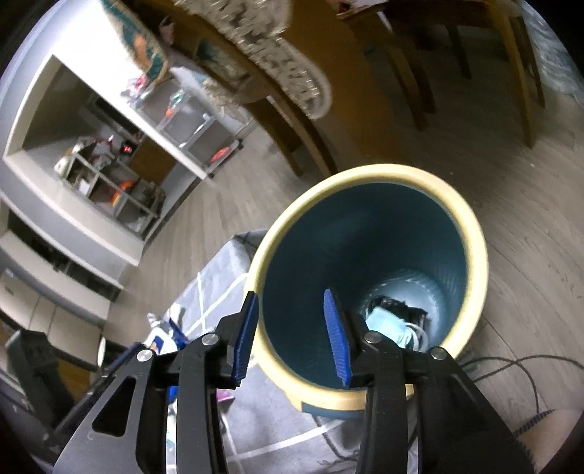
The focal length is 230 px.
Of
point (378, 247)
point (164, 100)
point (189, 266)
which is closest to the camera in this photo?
point (378, 247)

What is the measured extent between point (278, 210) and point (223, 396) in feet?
2.152

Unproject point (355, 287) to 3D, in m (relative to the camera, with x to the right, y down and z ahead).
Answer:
(0.117, 0.086, 0.402)

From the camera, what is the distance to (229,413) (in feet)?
0.735

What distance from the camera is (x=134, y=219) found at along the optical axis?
2.196 m

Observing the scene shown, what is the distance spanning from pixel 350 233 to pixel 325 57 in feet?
0.823

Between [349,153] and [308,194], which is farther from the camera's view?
[349,153]

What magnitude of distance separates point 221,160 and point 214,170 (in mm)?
139

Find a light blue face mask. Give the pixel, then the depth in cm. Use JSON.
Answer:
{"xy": [387, 321], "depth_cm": 33.0}

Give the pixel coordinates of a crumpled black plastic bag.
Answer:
(412,310)

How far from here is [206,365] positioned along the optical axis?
2.61 inches

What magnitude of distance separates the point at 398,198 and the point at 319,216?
0.109m

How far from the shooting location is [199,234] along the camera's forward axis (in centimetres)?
115.4

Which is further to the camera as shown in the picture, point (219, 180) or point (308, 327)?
point (219, 180)

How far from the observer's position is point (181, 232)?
4.560 feet

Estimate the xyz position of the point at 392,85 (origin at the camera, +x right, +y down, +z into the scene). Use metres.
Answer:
(0.466, -0.723, 0.787)

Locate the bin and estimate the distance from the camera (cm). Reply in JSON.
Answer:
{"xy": [471, 233], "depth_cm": 14.2}

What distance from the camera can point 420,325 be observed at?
31.5cm

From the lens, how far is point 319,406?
148mm

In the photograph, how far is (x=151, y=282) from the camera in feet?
4.398
